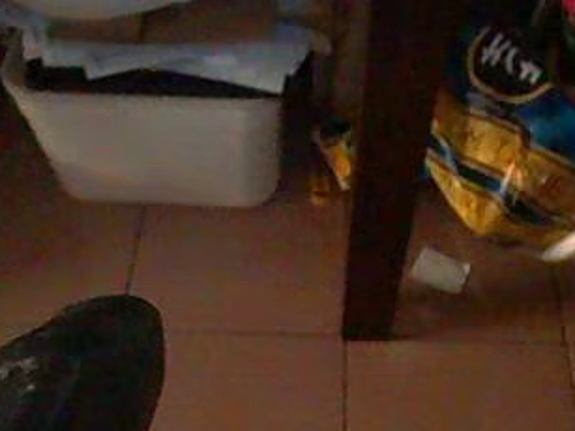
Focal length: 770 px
Please give distance of the surface at (568, 17) from the surface at (240, 291).
Options: 49.4 centimetres | 89.5 centimetres

49.4 centimetres

What's the spatial distance between the surface at (205, 304) and the surface at (34, 366)?
Options: 53.1 centimetres | 84.4 centimetres

84.4 centimetres

How far into the scene is the surface at (34, 366), counting from the camera?
Options: 3.6 centimetres | 7.3 centimetres

7.3 centimetres

